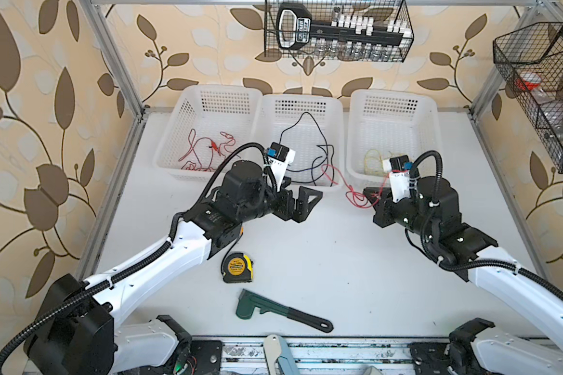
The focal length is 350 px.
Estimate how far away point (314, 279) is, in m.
0.86
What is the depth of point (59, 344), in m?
0.43
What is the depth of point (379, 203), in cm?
71.3
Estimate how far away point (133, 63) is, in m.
1.12
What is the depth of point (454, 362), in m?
0.69
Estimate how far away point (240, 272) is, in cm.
84.8
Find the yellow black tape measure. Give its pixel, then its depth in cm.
(239, 267), 85.2 cm
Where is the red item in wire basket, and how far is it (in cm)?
(528, 82), 81.8 cm
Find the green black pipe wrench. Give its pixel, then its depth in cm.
(250, 302), 81.8 cm
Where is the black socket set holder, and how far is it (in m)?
(296, 27), 0.853 m
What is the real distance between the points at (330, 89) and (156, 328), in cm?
85.5
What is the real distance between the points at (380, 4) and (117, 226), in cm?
92.4
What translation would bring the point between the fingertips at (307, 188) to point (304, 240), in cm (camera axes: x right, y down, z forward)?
0.2, 15.5, 15.1
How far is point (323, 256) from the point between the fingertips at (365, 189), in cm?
22.2
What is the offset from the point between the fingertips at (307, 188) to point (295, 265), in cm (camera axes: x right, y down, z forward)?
-2.2, 20.1, 9.6
